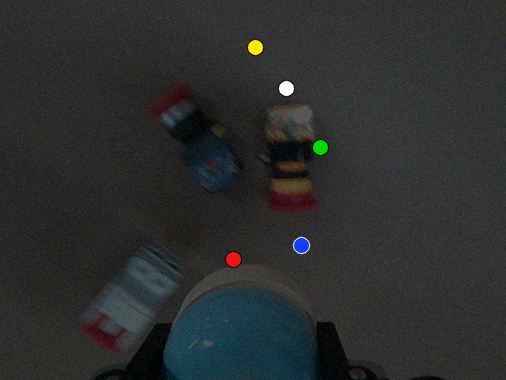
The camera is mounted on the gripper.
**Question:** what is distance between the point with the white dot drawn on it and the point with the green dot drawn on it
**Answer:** Around 5.3 cm

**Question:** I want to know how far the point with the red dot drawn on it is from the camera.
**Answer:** Around 31.8 cm

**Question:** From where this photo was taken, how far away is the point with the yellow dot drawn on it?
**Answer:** Around 27.9 cm

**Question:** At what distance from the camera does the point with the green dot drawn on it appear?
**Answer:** Around 29.0 cm

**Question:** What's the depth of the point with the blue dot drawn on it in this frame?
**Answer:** Around 30.9 cm

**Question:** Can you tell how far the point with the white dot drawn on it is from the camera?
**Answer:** Around 28.3 cm

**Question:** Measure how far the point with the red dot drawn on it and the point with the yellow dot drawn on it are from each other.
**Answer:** Around 17.3 cm

